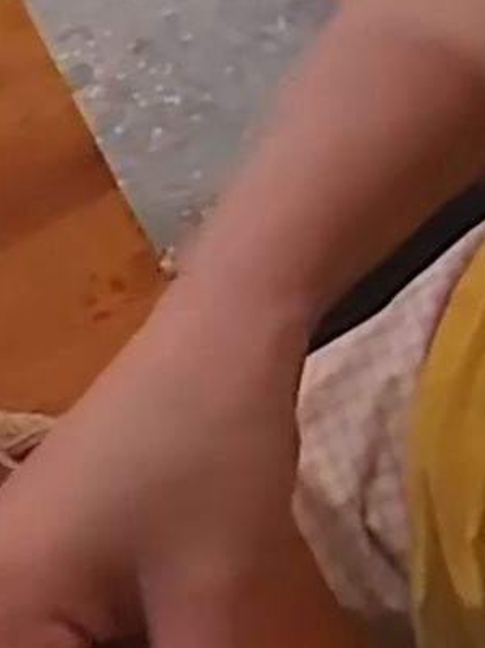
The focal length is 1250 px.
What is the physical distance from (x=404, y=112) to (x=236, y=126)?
2.732ft

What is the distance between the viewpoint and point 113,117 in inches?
45.75

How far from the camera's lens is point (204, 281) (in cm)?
29.3

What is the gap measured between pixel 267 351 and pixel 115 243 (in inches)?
5.63

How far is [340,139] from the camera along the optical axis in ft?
1.077

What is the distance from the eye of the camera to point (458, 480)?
1.564 feet

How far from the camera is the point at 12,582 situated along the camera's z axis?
0.248 m

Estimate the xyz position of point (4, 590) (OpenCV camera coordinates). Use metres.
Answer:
(-0.046, 0.050, 0.247)

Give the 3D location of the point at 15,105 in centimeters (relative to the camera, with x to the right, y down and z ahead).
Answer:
(-7.9, -7.5, 42.6)

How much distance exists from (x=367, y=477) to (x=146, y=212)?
0.606 m

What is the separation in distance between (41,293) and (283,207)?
13.1 centimetres

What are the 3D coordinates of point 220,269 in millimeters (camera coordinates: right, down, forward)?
(-5, -13, 295)

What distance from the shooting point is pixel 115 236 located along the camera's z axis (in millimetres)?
413

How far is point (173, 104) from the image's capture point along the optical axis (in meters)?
1.173

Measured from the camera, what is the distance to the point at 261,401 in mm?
274

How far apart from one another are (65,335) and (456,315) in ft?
0.684

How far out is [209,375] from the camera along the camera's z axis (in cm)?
27.3

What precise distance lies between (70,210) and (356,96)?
0.116m
